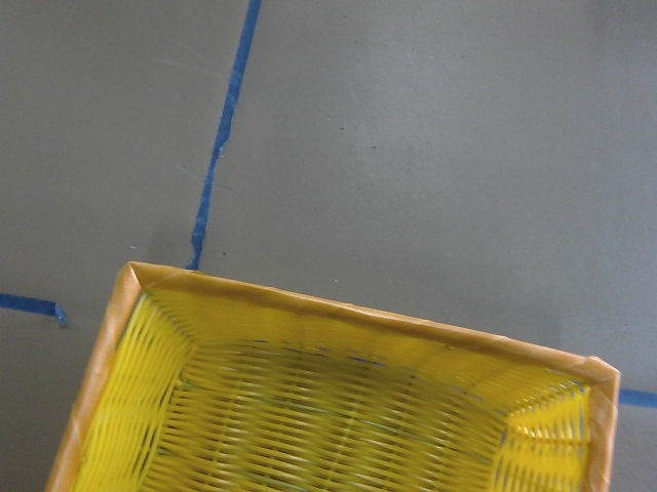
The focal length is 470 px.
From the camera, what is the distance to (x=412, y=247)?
346 mm

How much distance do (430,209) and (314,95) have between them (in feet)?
0.419

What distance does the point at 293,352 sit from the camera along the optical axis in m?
0.317

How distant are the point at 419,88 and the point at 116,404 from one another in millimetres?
306

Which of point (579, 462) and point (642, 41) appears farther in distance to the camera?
point (642, 41)

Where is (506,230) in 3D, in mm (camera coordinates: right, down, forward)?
(130, -11, 348)

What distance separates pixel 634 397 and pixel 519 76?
0.821 feet

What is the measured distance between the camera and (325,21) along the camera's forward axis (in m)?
0.389

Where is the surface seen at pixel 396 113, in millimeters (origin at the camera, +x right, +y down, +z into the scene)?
(52, -102, 370)

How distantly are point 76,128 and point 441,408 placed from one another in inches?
13.40

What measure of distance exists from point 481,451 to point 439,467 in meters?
0.029

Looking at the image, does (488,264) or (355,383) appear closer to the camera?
(355,383)

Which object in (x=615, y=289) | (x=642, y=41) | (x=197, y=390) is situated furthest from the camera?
(x=642, y=41)

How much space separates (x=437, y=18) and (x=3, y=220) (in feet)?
1.224

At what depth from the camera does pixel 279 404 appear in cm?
31.1

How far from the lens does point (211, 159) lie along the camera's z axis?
1.188 ft

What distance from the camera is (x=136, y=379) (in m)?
0.278

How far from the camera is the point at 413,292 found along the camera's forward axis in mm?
338

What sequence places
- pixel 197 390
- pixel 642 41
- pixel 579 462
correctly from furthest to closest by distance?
pixel 642 41 > pixel 197 390 > pixel 579 462

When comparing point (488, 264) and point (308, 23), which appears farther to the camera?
point (308, 23)

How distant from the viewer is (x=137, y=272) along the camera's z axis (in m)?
0.270

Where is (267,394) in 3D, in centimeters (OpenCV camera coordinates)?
(-4.1, 9.9, 31.2)

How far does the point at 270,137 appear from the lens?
366mm
